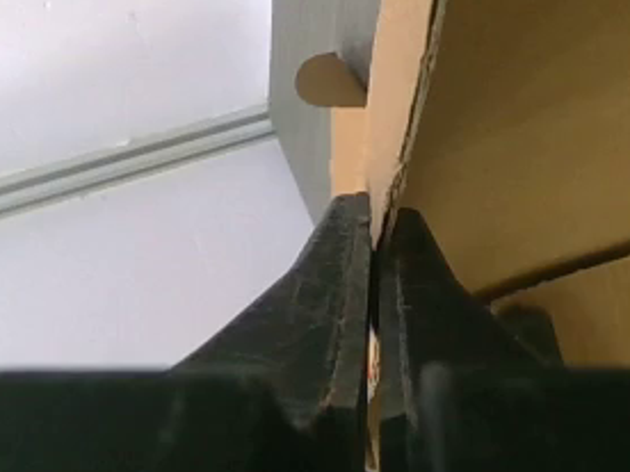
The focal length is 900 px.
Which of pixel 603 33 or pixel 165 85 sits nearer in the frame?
pixel 603 33

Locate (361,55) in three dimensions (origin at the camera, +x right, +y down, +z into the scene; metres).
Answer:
(0.029, -0.113, 0.550)

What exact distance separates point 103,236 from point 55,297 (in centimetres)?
7.3

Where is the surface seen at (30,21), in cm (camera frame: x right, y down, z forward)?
(-22.4, -17.0, 71.0)

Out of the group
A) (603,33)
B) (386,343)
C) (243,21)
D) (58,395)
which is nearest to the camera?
(58,395)

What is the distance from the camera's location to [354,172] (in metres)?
0.64

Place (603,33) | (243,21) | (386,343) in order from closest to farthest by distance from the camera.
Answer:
(386,343)
(603,33)
(243,21)

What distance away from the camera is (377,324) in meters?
0.10

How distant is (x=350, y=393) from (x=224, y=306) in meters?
0.85

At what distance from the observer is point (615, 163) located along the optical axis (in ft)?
0.61

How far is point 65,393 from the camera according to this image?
0.120 feet

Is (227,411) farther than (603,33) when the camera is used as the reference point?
No

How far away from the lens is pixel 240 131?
0.94m

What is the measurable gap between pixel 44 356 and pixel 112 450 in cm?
86.3

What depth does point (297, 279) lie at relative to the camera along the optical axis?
4.41 inches

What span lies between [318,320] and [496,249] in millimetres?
113

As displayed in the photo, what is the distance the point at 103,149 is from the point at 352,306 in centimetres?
85.1

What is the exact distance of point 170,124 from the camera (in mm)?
921

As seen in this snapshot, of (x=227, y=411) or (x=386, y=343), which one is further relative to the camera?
(x=386, y=343)

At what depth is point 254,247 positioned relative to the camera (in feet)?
2.98

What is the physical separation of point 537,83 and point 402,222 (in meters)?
0.04

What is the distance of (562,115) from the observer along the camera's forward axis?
160mm

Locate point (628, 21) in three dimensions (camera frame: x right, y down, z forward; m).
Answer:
(0.052, -0.035, 0.140)
